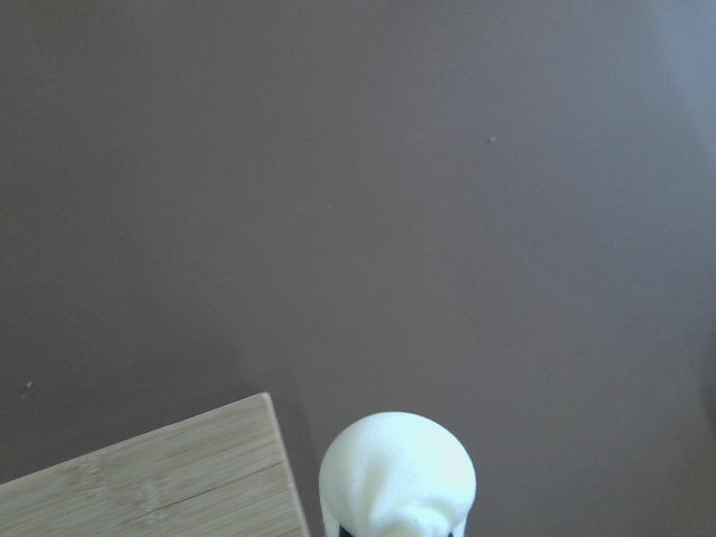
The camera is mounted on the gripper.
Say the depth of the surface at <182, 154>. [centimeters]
28.7

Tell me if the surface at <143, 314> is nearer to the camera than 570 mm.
Yes.

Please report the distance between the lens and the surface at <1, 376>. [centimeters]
25.4

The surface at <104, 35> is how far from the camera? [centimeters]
29.3

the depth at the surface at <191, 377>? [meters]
0.266

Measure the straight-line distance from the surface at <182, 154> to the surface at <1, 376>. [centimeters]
14.4

